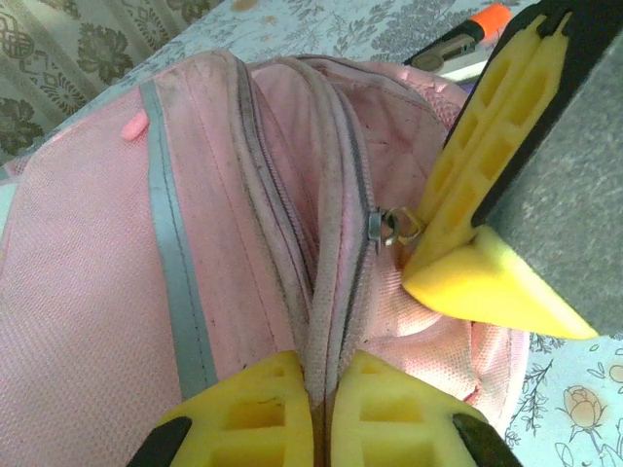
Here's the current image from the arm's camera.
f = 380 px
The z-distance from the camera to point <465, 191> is 79 millimeters.
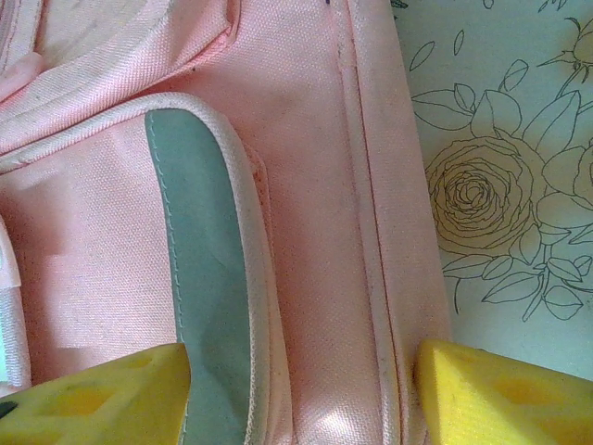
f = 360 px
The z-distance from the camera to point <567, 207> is 107 millimeters.
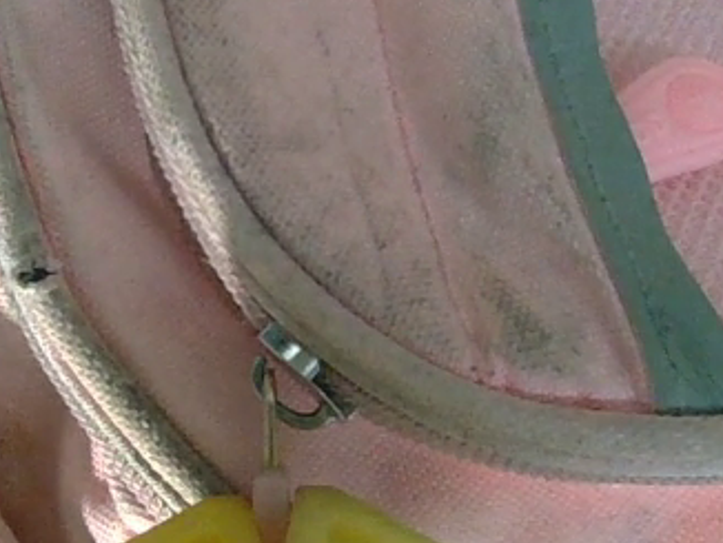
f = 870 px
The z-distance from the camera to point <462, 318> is 100 millimeters.
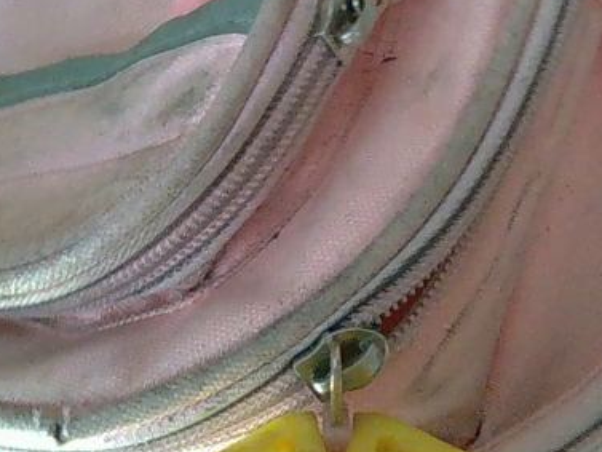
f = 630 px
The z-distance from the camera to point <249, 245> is 118 millimeters.
